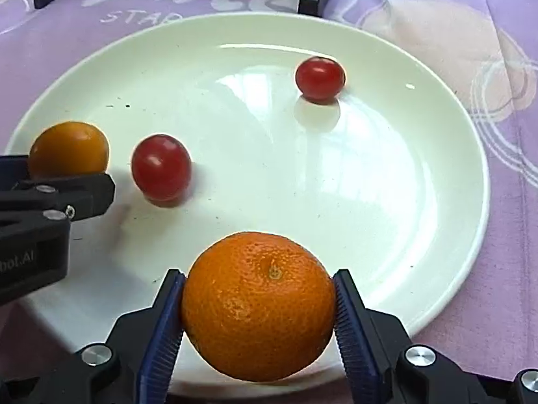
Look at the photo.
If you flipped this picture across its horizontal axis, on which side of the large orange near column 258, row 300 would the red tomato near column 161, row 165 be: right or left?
Left
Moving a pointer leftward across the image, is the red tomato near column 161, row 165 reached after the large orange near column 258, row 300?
Yes
